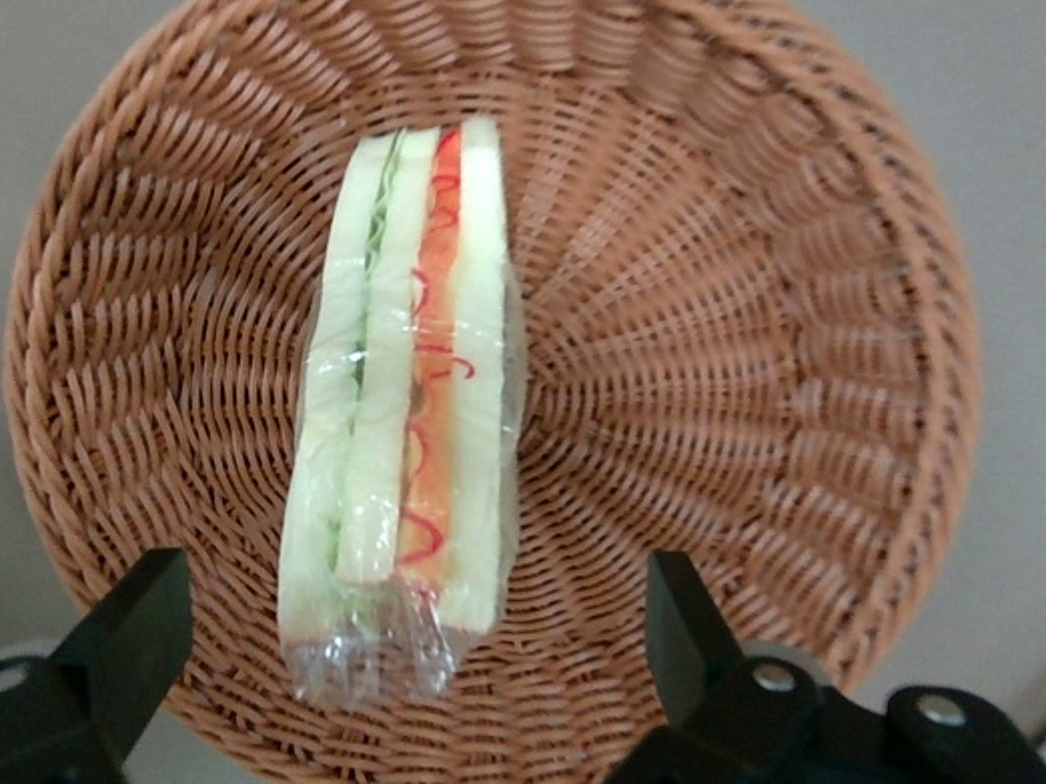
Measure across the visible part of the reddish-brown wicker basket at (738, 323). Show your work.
Real span ≈ 28.6 cm
Edges: (5, 343), (976, 343)
Span in the image = 976 - 5 = 971 px
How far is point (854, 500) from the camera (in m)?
0.248
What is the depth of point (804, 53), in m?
0.206
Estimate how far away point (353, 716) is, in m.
0.279
